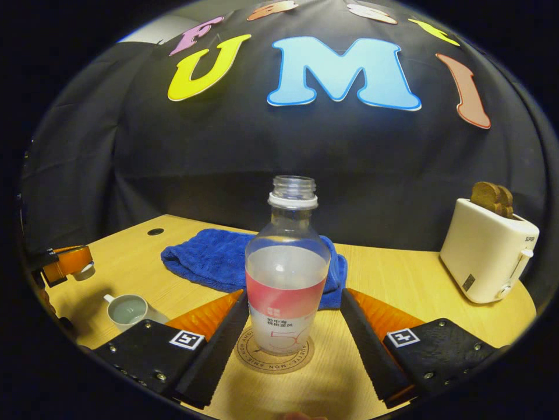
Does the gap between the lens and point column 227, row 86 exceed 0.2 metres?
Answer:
Yes
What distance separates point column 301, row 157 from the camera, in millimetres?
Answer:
About 387 millimetres
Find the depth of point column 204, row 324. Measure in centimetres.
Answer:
About 8.6 centimetres
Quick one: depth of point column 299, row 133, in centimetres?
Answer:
About 37.3 centimetres
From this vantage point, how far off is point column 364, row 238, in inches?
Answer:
About 15.0 inches
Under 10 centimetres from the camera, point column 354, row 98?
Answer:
No
